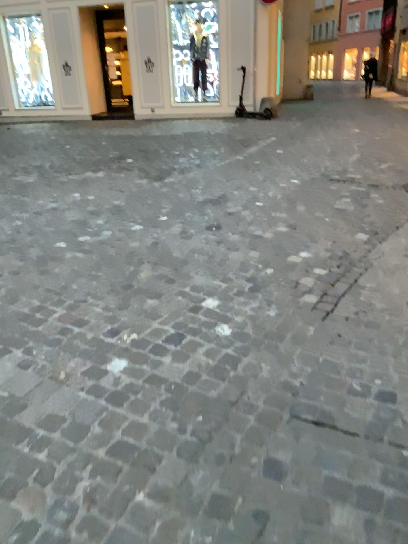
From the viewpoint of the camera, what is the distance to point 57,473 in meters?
1.54

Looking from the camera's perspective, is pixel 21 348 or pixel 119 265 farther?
pixel 119 265

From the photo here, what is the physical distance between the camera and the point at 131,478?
1512 mm

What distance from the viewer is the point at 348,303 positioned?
8.43 ft

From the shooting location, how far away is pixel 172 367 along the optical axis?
6.77ft

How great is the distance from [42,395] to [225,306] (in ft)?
3.61

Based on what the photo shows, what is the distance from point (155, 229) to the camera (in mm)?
3805

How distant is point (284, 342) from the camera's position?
7.40ft

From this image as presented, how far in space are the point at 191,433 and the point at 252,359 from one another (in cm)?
54

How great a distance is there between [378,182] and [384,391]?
3643 millimetres

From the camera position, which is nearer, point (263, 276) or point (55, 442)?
point (55, 442)

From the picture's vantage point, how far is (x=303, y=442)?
1633 mm

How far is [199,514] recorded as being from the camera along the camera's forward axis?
1.38m

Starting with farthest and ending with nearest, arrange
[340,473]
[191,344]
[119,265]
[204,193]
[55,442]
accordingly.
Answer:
[204,193] → [119,265] → [191,344] → [55,442] → [340,473]

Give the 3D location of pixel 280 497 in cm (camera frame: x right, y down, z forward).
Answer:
(24, 73, 142)

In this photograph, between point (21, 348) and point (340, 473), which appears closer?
point (340, 473)

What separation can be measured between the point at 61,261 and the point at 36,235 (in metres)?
0.77

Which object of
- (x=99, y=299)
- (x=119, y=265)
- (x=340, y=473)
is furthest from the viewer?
(x=119, y=265)

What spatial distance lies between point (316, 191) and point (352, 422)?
3400 mm

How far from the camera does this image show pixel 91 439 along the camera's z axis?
167 centimetres

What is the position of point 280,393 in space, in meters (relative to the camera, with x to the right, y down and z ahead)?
(0.32, 0.53, 1.89)

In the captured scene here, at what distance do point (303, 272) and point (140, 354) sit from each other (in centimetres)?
133

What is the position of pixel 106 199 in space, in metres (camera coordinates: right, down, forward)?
(-1.02, -0.70, 4.77)
